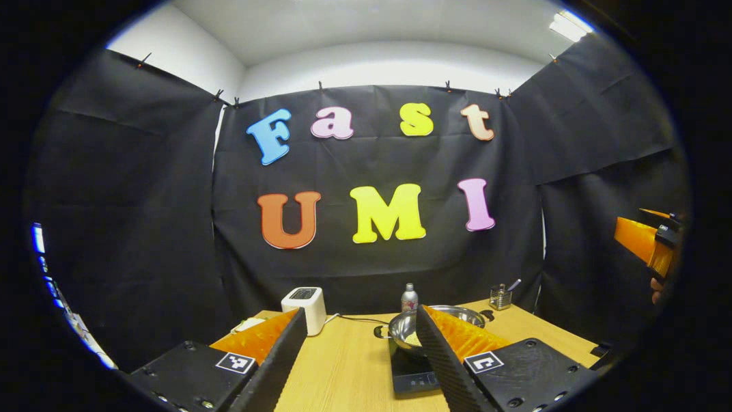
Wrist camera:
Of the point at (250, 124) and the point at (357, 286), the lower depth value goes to the point at (357, 286).
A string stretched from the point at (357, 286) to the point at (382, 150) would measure 767 mm.
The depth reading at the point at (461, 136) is 1092 mm.
